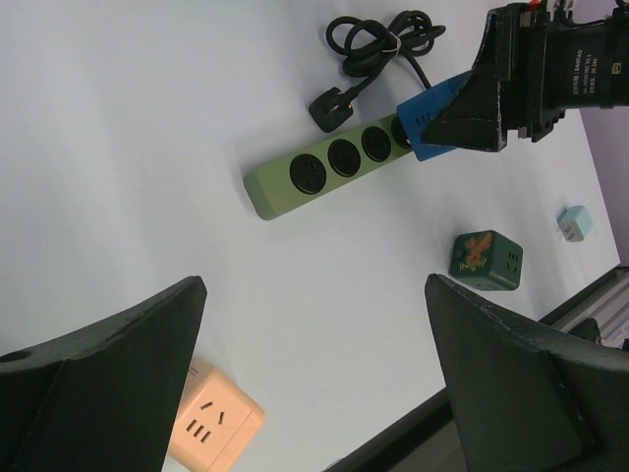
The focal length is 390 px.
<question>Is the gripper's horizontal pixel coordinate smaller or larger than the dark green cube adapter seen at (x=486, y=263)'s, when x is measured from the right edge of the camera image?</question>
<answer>Larger</answer>
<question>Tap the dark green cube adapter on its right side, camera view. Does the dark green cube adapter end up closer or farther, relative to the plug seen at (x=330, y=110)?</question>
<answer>Closer</answer>
